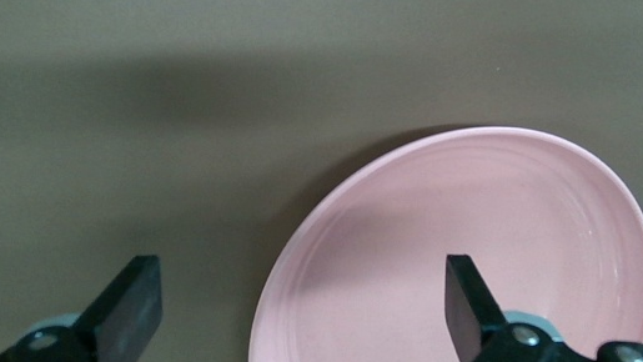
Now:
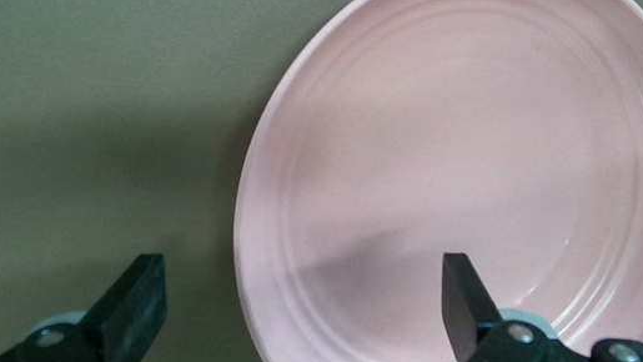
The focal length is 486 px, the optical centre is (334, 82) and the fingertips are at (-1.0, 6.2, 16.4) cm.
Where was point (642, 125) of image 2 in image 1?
[609, 252]
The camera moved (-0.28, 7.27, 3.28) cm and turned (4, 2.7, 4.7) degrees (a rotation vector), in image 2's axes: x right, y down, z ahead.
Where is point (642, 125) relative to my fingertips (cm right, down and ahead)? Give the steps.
Match in image 1: (609, 252)
Lens distortion: small
Without the rotation = (609, 252) rotated by (-4, -2.7, -4.7) degrees = (600, 264)
Parallax in y = 264 - 125 = 139 px
Pixels from centre = 264 - 82 = 182 px
Depth = (focal length × move down - pixels from centre × move ahead) / parallax = (486 × 7.27 - 182 × 3.28) / 139 = (3533.22 - 596.96) / 139 = 2936.26 / 139 = 21.1 cm
Right of the camera = (x - centre x) × depth / focal length = (642 - 334) × 21.1 / 486 = 13.4 cm
Down from the camera = (y - centre y) × depth / focal length = (125 - 82) × 21.1 / 486 = 1.9 cm
From the fingertips = (right, down, depth) - fingertips = (13.4, 1.9, 21.1) - (-1.0, 6.2, 16.4) = (14.4, -4.3, 4.7) cm
Would closing now pinch that exact spot? no
